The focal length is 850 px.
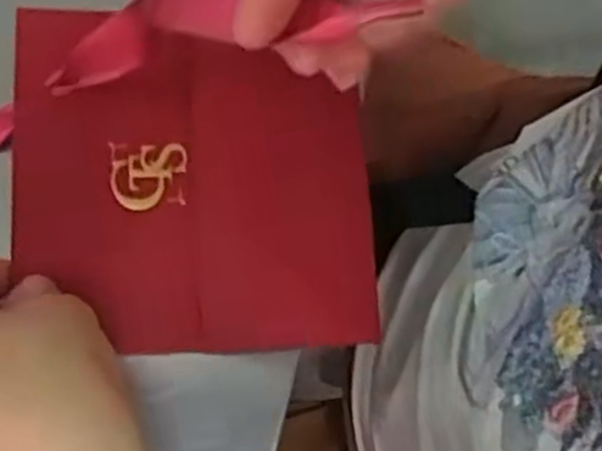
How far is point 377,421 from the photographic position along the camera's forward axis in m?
0.41

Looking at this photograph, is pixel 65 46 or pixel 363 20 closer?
pixel 363 20

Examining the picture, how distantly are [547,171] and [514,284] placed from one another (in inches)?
1.85

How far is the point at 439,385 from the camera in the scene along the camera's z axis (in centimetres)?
37.1

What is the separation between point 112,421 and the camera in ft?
0.74

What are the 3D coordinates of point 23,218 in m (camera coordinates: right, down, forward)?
(-0.107, -0.003, 0.324)

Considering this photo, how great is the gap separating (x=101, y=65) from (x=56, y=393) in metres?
0.14

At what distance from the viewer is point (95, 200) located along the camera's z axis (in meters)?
0.33

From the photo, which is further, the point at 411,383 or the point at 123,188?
the point at 411,383

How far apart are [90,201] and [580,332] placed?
0.18m

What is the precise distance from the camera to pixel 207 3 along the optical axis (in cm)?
24.3

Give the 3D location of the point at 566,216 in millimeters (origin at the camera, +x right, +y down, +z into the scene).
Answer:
(97, -3, 318)

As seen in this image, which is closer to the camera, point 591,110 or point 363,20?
point 363,20

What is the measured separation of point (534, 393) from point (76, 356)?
14.7cm

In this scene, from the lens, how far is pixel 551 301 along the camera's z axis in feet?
0.98

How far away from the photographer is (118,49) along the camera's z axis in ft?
1.05

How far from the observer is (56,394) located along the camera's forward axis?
22.6 centimetres

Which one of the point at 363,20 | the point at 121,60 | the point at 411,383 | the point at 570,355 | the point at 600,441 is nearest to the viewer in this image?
the point at 363,20

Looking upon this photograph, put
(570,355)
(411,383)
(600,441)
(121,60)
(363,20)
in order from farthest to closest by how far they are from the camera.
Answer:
(411,383)
(121,60)
(570,355)
(600,441)
(363,20)

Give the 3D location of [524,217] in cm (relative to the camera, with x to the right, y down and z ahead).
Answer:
(8.7, -0.3, 33.8)

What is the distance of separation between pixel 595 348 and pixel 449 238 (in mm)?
138

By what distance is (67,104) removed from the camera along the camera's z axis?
0.33 m
